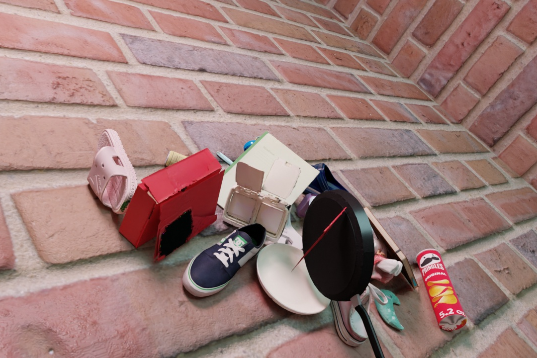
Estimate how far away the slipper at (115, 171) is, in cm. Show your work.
Edges: (107, 128), (119, 213)
Actual size across the view ≈ 17.3 cm
Size in pixels = √((119 − 107)² + (213 − 128)²) = 86 px
Focal length ≈ 460 px
Depth = focal length × actual size ÷ size in pixels = 460 × 17.3 ÷ 86 = 92.5 cm
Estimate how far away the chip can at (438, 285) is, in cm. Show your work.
Edges: (423, 250), (456, 330)
Actual size across the view ≈ 23.0 cm
Size in pixels = √((456 − 423)² + (330 − 250)²) = 87 px
Depth = focal length × actual size ÷ size in pixels = 460 × 23.0 ÷ 87 = 121.6 cm
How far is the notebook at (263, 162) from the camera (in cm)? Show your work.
Edges: (278, 140), (221, 207)
Actual size across the view ≈ 21.9 cm
Size in pixels = √((278 − 221)² + (207 − 140)²) = 88 px
Depth = focal length × actual size ÷ size in pixels = 460 × 21.9 ÷ 88 = 114.5 cm
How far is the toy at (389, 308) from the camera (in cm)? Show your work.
Edges: (388, 289), (393, 328)
Actual size across the view ≈ 9.2 cm
Size in pixels = √((393 − 388)² + (328 − 289)²) = 39 px
Depth = focal length × actual size ÷ size in pixels = 460 × 9.2 ÷ 39 = 108.5 cm
